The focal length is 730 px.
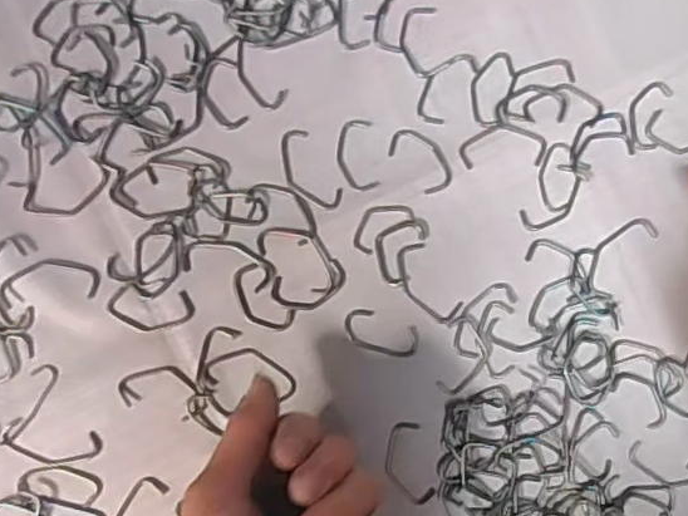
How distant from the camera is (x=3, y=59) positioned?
0.360 meters

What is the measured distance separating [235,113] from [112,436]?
0.520 ft

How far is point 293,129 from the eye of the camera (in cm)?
35.5

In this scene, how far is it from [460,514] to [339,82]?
0.212 metres

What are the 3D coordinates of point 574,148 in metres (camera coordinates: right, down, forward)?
(0.111, -0.053, 0.344)

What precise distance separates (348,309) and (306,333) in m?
0.022

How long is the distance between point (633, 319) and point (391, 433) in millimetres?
129

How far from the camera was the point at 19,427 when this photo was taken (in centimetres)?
35.2

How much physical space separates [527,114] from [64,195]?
21.7 cm

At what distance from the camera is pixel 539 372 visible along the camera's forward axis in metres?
0.339

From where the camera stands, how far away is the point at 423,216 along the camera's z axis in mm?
347

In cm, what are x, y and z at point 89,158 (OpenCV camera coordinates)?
(-11.3, -4.4, 35.5)

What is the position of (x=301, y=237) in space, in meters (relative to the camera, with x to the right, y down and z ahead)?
(-0.019, -0.009, 0.349)

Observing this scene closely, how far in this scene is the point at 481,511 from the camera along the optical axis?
1.097 ft

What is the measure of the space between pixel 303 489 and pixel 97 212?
0.167 m

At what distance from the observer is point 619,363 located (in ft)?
1.102

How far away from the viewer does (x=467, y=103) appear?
1.144 feet

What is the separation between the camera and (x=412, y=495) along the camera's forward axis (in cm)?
33.9
